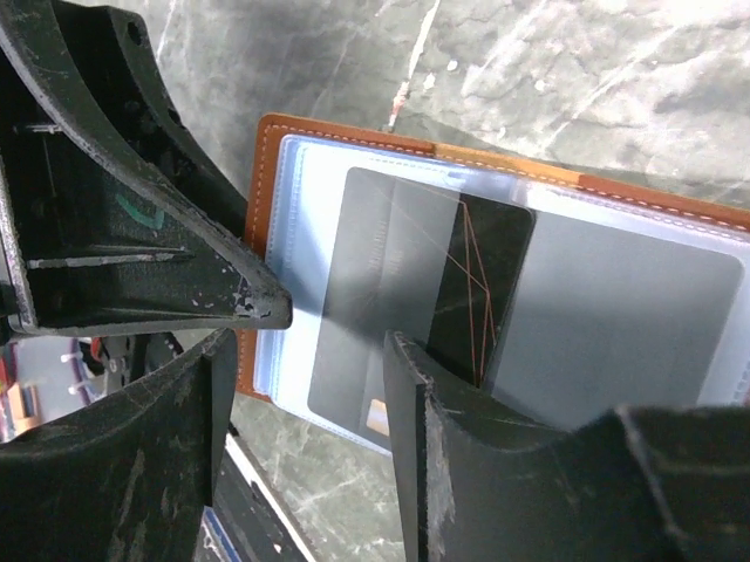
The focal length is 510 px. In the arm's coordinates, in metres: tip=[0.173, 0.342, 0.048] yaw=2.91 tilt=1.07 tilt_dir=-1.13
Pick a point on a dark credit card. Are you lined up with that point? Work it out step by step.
Dark credit card: at (397, 269)
Where the gripper would land if it went straight down: (356, 332)
Gap right in the picture ≈ 0.016 m
Gap up in the picture ≈ 0.021 m
Picture right, in the arm's axes = (cos(yaw), sin(yaw)) = (cos(2.91), sin(2.91)) = (-0.973, 0.230)
Picture up, in the arm's axes = (-sin(yaw), cos(yaw)) = (-0.230, -0.973)
Move = gap right · picture right + gap up · picture up = 0.016 · (-0.973, 0.230) + 0.021 · (-0.230, -0.973) = (-0.020, -0.017) m
Goal = tip + move = (0.173, 0.342) + (-0.020, -0.017) = (0.153, 0.325) m
Length of the move = √((-0.020)² + (-0.017)²) = 0.026 m
Lined up (within 0.02 m)? 0.026 ≥ 0.02, so no
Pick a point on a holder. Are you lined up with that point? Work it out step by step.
Holder: at (292, 141)
Where the gripper would land if it went straight down: (356, 332)
Gap right in the picture ≈ -0.015 m
Gap up in the picture ≈ 0.060 m
Picture right, in the arm's axes = (cos(yaw), sin(yaw)) = (cos(2.91), sin(2.91)) = (-0.973, 0.230)
Picture up, in the arm's axes = (-sin(yaw), cos(yaw)) = (-0.230, -0.973)
Move = gap right · picture right + gap up · picture up = -0.015 · (-0.973, 0.230) + 0.060 · (-0.230, -0.973) = (0.001, -0.062) m
Goal = tip + move = (0.173, 0.342) + (0.001, -0.062) = (0.174, 0.280) m
Length of the move = √(0.001² + (-0.062)²) = 0.062 m
Lined up (within 0.02 m)? 0.062 ≥ 0.02, so no
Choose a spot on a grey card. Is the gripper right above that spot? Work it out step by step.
Grey card: at (620, 316)
Where the gripper would land if it went straight down: (356, 332)
Gap right in the picture ≈ 0.074 m
Gap up in the picture ≈ 0.014 m
Picture right, in the arm's axes = (cos(yaw), sin(yaw)) = (cos(2.91), sin(2.91)) = (-0.973, 0.230)
Picture up, in the arm's axes = (-sin(yaw), cos(yaw)) = (-0.230, -0.973)
Move = gap right · picture right + gap up · picture up = 0.074 · (-0.973, 0.230) + 0.014 · (-0.230, -0.973) = (-0.075, 0.003) m
Goal = tip + move = (0.173, 0.342) + (-0.075, 0.003) = (0.098, 0.345) m
Length of the move = √((-0.075)² + 0.003²) = 0.075 m
Lined up (within 0.02 m)? 0.075 ≥ 0.02, so no
